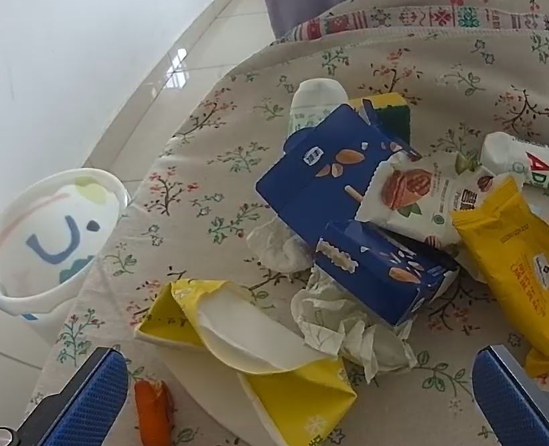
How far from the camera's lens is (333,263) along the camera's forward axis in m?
0.205

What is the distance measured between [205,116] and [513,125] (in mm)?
309

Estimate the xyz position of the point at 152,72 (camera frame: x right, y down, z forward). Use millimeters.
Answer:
(-388, -473, 1207)

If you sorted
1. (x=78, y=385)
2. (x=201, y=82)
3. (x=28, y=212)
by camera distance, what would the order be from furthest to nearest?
(x=201, y=82)
(x=28, y=212)
(x=78, y=385)

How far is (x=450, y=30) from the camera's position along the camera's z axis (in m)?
0.308

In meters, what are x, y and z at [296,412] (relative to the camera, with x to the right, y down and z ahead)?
(0.009, 0.090, 0.181)

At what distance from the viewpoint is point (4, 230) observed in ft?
1.336

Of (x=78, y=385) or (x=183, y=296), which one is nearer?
(x=78, y=385)

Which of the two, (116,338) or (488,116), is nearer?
(116,338)

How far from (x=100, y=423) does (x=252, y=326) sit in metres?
0.121

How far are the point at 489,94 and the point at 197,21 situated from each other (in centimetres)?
150.6

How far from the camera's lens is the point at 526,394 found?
0.074 meters

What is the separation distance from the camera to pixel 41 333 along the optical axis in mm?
377

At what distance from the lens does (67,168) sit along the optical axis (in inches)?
32.80

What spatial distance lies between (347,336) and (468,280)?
11.5 cm

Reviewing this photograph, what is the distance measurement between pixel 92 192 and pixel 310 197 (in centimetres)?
30.4

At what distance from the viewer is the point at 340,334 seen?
188mm

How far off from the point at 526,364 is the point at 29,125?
852mm

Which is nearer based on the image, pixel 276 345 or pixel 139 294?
pixel 276 345

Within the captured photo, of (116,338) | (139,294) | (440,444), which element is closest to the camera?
(440,444)

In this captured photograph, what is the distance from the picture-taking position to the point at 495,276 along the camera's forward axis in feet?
0.663

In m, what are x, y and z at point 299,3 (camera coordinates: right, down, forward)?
(0.022, -0.224, 0.378)

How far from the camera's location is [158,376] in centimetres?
24.4
